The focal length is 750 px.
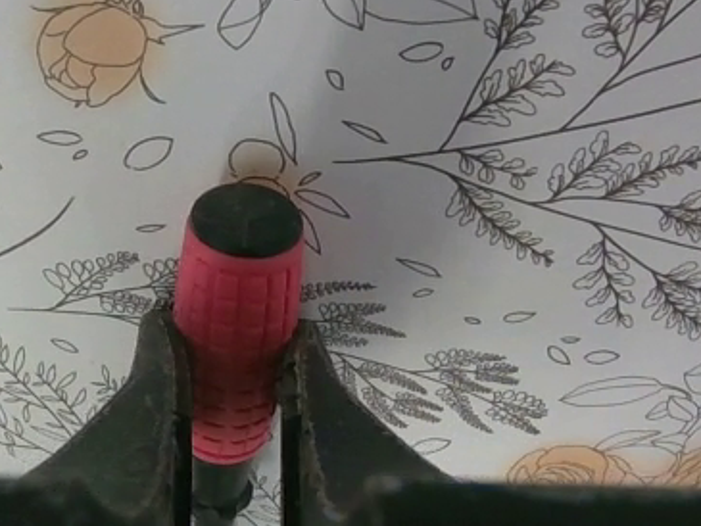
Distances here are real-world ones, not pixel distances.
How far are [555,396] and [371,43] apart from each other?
3.52 inches

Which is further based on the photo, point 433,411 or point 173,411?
point 433,411

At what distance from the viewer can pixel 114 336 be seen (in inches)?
5.92

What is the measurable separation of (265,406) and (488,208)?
5.5 centimetres

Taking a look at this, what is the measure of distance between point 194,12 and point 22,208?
0.049 metres

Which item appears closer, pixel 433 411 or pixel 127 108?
pixel 127 108

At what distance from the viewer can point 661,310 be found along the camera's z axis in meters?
0.155

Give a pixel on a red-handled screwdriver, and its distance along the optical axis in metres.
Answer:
[239,306], 0.127 metres

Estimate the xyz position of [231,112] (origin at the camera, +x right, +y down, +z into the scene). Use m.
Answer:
(-0.020, -0.025, 0.124)

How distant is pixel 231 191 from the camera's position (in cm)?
12.9

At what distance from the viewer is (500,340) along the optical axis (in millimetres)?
158

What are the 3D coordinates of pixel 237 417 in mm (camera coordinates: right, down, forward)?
(-21, 29, 140)

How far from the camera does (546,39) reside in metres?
0.121

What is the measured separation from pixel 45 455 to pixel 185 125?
9.4 centimetres

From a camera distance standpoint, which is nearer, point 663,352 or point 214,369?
point 214,369

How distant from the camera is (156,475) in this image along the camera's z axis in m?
0.076

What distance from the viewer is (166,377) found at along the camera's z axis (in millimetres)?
108

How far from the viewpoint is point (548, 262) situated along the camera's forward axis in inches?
5.78
